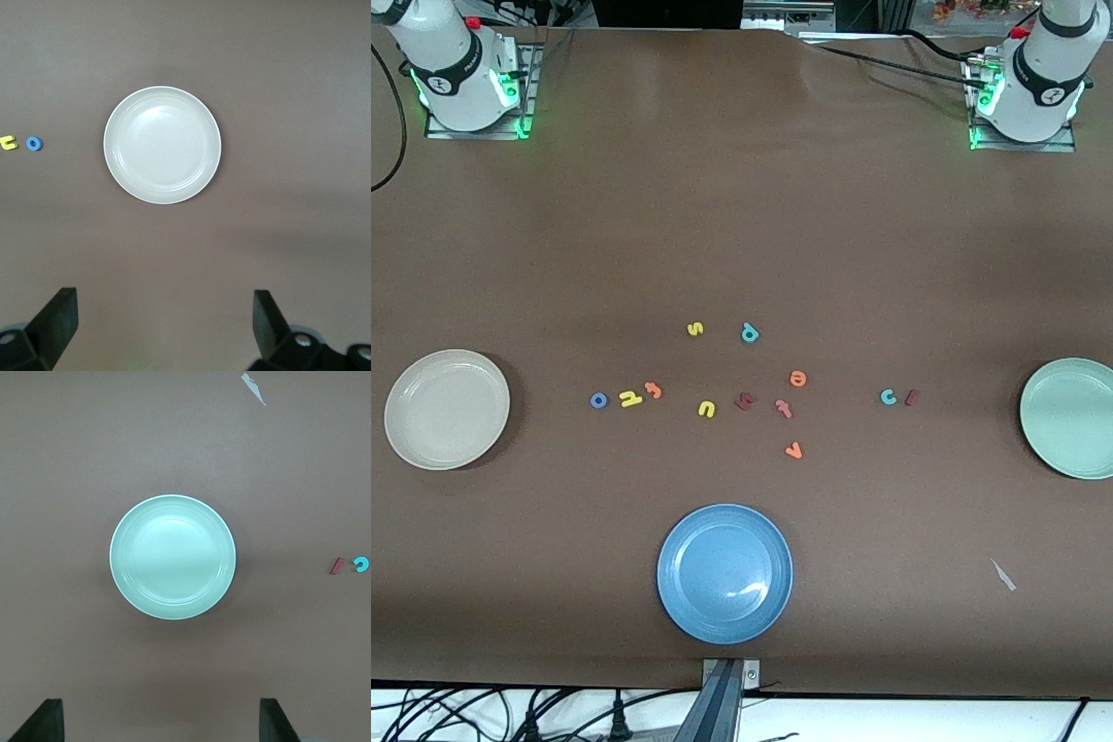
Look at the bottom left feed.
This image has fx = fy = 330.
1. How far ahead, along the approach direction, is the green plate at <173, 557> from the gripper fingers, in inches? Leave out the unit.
15.0
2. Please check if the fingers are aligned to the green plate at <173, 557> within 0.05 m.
No
